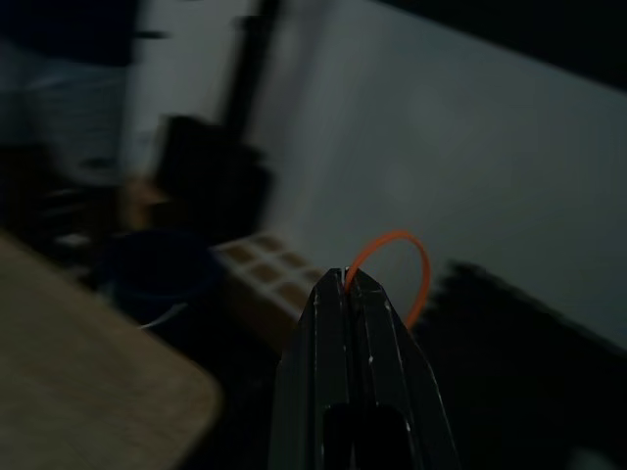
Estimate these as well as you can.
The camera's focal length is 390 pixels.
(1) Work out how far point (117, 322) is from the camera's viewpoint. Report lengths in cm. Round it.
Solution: The camera is separated from point (117, 322) by 31 centimeters.
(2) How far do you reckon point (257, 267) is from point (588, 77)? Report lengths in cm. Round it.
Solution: The distance of point (257, 267) from point (588, 77) is about 89 centimeters.
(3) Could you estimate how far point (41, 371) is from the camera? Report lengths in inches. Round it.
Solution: The distance between the lens and point (41, 371) is 10 inches.
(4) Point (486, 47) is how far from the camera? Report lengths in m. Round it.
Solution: Along the camera's viewing axis, point (486, 47) is 0.88 meters out.
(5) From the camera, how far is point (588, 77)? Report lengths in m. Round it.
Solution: The distance from the camera to point (588, 77) is 0.82 meters.
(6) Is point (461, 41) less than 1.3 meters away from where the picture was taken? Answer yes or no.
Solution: Yes
